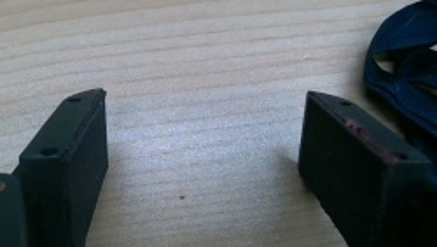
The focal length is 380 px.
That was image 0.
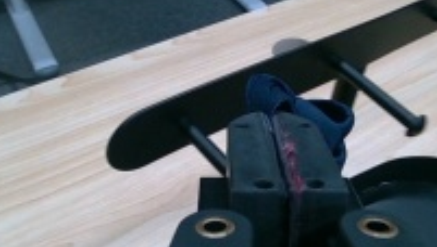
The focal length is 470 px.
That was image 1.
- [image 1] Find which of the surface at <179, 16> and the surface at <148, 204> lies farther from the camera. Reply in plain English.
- Checking the surface at <179, 16> against the surface at <148, 204>, the farther from the camera turns out to be the surface at <179, 16>.
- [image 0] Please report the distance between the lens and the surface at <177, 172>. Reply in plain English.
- The distance between the lens and the surface at <177, 172> is 10.8 cm.
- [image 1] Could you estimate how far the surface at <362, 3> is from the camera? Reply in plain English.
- Seen from the camera, the surface at <362, 3> lies at a depth of 55.3 cm.
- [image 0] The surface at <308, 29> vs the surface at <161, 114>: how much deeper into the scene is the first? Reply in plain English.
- The camera's distance to the surface at <308, 29> is greater than its distance to the surface at <161, 114> by 2.2 cm.
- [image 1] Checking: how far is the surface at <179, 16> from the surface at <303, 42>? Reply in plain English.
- The distance from the surface at <179, 16> to the surface at <303, 42> is 122.2 cm.
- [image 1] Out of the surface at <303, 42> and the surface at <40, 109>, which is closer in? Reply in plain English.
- Of the surface at <303, 42> and the surface at <40, 109>, the lower depth value goes to the surface at <40, 109>.
